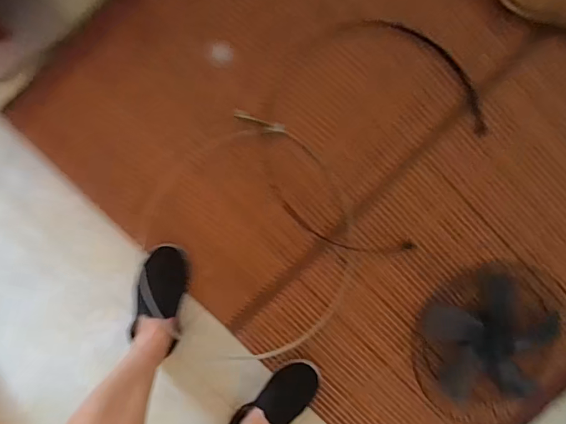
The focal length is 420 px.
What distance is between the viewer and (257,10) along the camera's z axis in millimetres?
750

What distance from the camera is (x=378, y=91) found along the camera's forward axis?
78.4 centimetres

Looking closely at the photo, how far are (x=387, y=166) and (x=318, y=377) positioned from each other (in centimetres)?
44.4

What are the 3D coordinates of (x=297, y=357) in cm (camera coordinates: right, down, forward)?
(3.0, 29.1, 83.6)

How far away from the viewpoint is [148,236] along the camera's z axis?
798mm

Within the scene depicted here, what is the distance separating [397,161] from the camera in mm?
803

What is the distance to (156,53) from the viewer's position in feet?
2.385

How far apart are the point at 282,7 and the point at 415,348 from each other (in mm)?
708

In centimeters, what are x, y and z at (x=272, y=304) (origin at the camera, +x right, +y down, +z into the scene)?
(-2.1, 18.6, 83.2)

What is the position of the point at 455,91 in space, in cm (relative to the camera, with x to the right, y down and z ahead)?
(31.8, -22.3, 76.9)

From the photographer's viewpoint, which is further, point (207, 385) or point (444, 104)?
point (207, 385)

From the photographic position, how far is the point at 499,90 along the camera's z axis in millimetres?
823

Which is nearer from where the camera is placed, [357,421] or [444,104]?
[444,104]

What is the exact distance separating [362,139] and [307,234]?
21.3 cm

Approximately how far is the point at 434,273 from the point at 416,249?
0.065 metres

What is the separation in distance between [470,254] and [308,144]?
0.398 meters

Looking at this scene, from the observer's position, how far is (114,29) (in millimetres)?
718

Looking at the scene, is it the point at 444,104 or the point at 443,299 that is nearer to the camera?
the point at 444,104

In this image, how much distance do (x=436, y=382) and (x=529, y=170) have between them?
46.7 cm

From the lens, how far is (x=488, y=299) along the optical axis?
2.773ft

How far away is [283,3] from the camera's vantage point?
0.764 m
